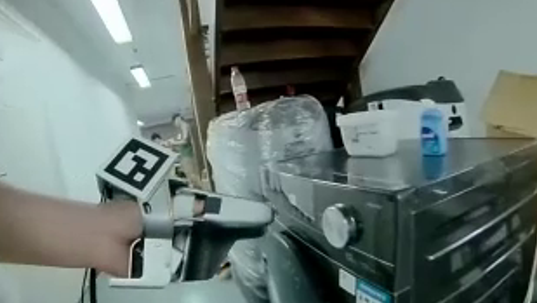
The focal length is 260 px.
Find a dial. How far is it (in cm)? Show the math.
Location: (343, 222)
Edges: (340, 204), (340, 248)
Apparent size = 248 - 204 = 44 px
Physical size ≈ 6.6 cm
Depth = focal length × physical size / apparent size = 260 × 6.6 / 44 = 39.0 cm
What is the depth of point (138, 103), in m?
3.716
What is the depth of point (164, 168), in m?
0.263
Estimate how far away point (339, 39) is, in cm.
191.2
